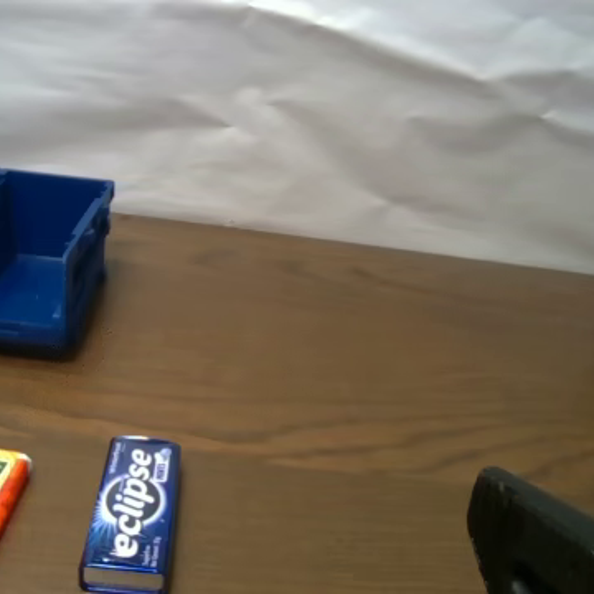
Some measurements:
Which way, right or left, is the correct direction to pan the camera to centre the blue wrapper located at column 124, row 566?
=> left
Which of the gripper's sides, left or right, faces away from the blue wrapper from the wrist camera's view?
=> right
